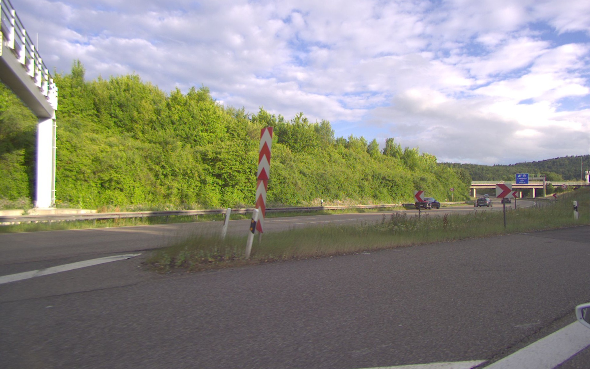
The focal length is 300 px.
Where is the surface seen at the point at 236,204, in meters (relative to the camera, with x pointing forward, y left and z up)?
(26.96, 5.39, -1.57)

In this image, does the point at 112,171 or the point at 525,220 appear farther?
the point at 112,171

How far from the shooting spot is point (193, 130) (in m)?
33.4

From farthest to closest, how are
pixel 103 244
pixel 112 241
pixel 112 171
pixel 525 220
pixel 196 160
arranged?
1. pixel 196 160
2. pixel 112 171
3. pixel 525 220
4. pixel 112 241
5. pixel 103 244

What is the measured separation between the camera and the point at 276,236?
7.49 m

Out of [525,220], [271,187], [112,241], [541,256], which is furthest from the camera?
[271,187]

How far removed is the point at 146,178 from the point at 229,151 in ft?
24.1

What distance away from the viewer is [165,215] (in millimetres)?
21959

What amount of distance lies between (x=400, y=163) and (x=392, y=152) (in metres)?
10.0

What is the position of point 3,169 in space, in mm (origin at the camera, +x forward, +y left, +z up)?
(19514, 18961, 1074)

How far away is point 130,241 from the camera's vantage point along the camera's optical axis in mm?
8741

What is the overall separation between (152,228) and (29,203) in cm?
1127

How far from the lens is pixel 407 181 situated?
5508 cm

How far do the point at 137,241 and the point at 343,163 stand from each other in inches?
1708

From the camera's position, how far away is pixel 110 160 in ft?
74.4

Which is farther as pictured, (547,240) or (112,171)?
(112,171)

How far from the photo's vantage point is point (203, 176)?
27.4 meters

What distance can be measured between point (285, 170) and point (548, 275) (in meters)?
29.8

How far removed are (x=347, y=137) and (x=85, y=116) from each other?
45.0 metres

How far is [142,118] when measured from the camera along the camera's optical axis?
3258cm

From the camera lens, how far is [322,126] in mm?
55133

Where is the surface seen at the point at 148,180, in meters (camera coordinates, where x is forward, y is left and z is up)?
(24.63, 12.10, 0.45)

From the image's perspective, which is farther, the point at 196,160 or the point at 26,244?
the point at 196,160
